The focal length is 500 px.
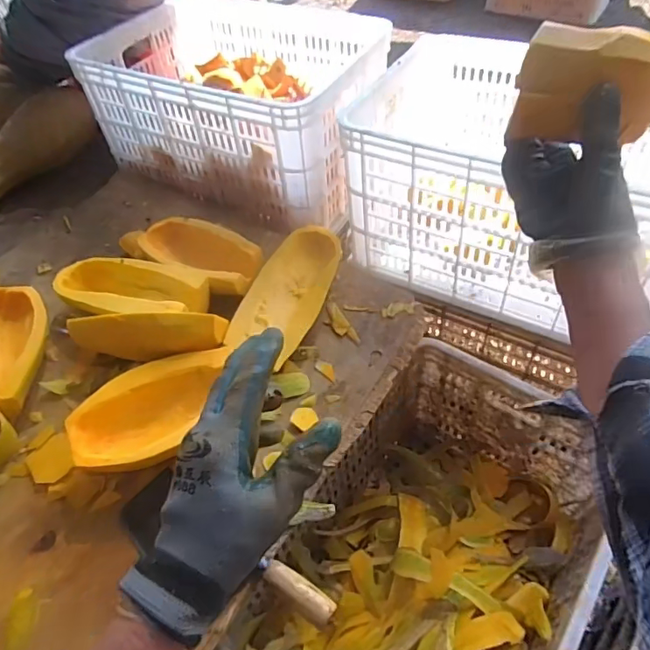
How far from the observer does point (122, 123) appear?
930mm

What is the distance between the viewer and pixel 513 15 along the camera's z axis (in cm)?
237.7

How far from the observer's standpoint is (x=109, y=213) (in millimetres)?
951

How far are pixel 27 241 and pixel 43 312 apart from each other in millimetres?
236

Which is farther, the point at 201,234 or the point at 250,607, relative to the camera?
the point at 201,234

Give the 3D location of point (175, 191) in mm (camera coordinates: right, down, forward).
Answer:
(-294, -263, 984)

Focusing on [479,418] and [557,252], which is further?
[479,418]

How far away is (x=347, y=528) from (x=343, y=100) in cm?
70.9

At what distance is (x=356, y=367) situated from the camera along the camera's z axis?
0.711 metres

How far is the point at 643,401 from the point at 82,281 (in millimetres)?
757

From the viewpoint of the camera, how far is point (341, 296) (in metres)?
0.791

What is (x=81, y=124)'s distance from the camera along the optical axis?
1.043m

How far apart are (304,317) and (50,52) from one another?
84.3 centimetres

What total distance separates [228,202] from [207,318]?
38.0 cm

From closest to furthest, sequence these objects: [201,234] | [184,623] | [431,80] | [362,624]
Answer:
[184,623], [362,624], [201,234], [431,80]

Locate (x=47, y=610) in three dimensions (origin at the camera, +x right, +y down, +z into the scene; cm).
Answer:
(-30.1, 31.0, 54.5)

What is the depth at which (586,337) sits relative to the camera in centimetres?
38.0

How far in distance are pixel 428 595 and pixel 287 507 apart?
451 millimetres

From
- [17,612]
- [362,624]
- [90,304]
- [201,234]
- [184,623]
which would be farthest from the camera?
[201,234]

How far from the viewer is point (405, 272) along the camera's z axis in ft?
2.820

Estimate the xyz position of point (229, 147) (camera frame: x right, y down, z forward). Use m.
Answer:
(-0.163, -0.304, 0.857)

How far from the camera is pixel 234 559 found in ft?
0.902

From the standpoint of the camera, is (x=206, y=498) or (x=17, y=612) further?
(x=17, y=612)
